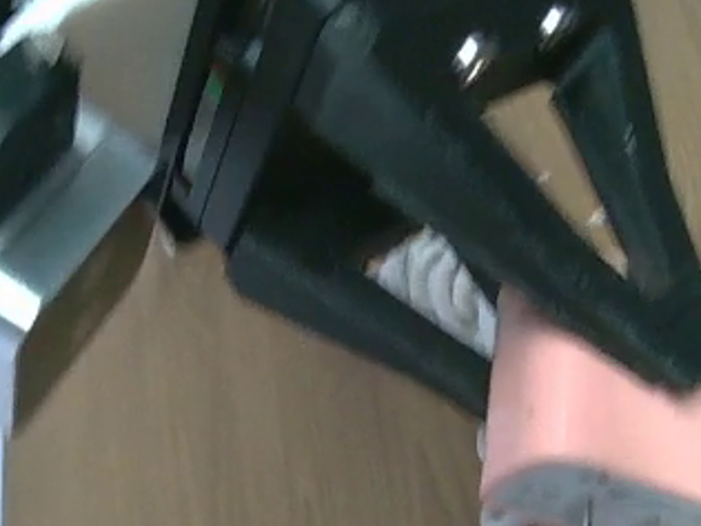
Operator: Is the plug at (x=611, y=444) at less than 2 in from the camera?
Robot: nope
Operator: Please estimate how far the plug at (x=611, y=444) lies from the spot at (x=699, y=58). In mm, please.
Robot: Just about 266 mm.
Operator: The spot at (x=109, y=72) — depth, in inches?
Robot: Approximately 5.7 in.
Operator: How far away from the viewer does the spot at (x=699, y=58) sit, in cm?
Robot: Roughly 35.5 cm from the viewpoint.
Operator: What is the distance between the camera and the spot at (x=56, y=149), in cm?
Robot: 12.2 cm from the camera.
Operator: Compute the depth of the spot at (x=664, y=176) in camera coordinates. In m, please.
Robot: Approximately 0.151 m.
